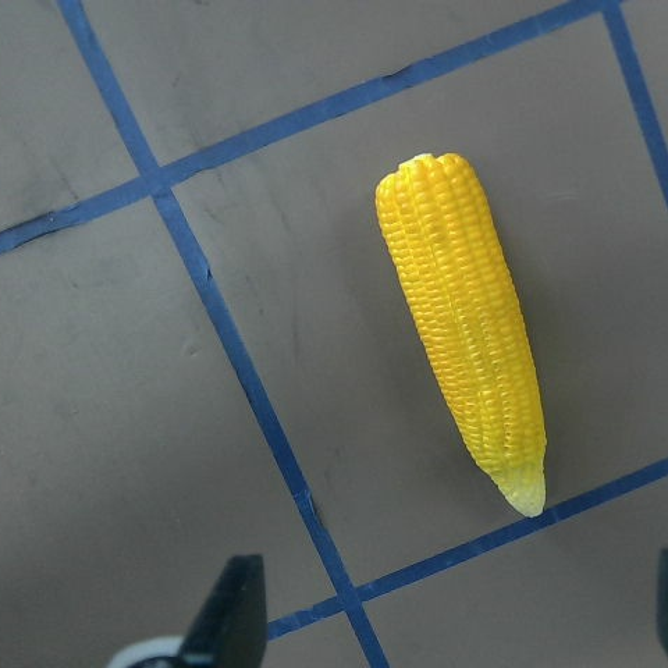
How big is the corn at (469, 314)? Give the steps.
Actual span ≈ 18.3 cm
Edge pixels: (413, 157), (540, 511)
Apparent span = √((540 - 413)² + (511 - 157)²) = 376 px
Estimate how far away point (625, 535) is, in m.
0.360
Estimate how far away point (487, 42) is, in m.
0.317
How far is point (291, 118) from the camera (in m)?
0.315
